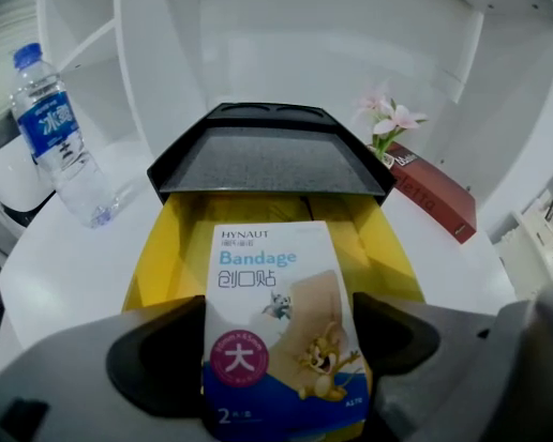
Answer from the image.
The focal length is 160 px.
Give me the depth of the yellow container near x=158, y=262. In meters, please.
approximately 0.109 m
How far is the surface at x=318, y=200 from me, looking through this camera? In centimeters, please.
approximately 18.6 cm
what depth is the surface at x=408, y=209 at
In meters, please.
approximately 0.215 m
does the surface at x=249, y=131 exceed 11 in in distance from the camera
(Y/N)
N
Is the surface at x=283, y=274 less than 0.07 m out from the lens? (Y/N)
N
